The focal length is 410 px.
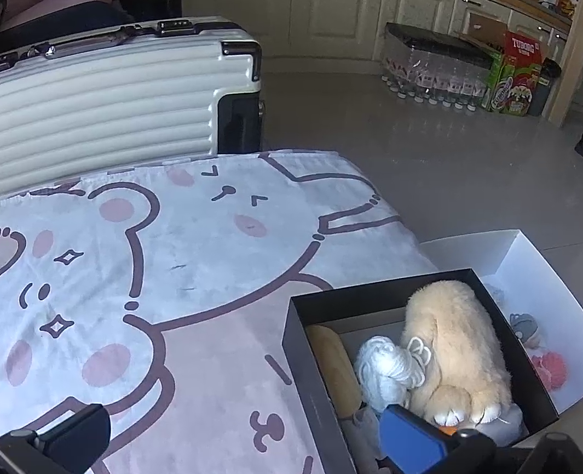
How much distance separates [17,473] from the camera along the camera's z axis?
0.205 feet

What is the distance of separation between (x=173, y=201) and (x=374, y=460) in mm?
382

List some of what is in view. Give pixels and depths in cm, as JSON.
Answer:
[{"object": "printed blanket", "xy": [82, 297], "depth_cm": 39.3}]

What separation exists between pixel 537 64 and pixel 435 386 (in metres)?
1.614

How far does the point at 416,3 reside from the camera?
4.370 feet

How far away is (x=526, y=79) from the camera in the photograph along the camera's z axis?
4.600ft

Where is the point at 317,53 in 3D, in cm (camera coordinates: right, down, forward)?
(10.3, -64.8, 138.0)

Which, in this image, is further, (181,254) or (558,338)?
(558,338)

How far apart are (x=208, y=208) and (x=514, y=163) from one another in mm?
1117

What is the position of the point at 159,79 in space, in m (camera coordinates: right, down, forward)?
(-0.163, -0.212, 0.503)

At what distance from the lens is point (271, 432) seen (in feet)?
1.039

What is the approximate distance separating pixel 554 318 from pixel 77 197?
2.478ft

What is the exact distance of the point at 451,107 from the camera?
1415mm

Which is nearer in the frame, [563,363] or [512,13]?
[563,363]

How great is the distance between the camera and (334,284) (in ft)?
1.476

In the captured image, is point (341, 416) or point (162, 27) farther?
point (162, 27)

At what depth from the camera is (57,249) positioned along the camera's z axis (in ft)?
1.447

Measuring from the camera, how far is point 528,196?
109.5 cm
